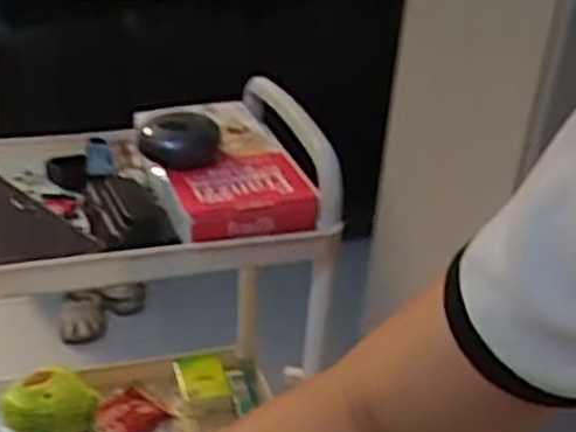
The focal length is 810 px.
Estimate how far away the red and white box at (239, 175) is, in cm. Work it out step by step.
Edges: (149, 182), (312, 183)
Actual size ≈ 12.4 cm
Apparent size = √((312 - 149)² + (183 - 182)²) = 163 px
Depth = focal length · actual size / apparent size = 810 · 12.4 / 163 = 61.6 cm
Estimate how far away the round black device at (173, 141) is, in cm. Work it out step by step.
Edges: (136, 141), (221, 141)
Actual size ≈ 6.2 cm
Apparent size = 221 - 136 = 85 px
Depth = focal length · actual size / apparent size = 810 · 6.2 / 85 = 59.1 cm
